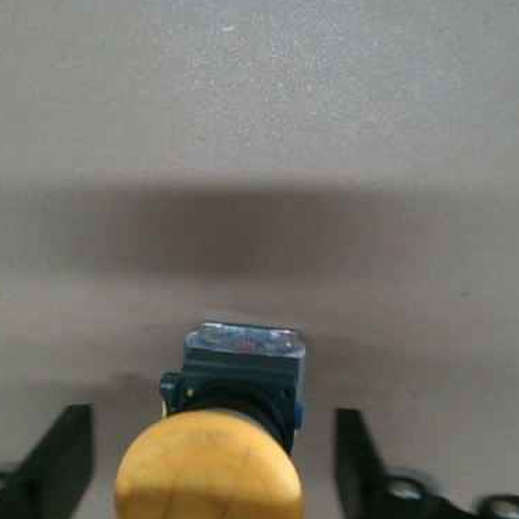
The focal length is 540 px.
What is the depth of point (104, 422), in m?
0.189
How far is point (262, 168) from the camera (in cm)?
17.3
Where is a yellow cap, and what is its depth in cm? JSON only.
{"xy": [208, 490], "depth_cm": 10.3}
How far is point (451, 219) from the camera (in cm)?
17.4
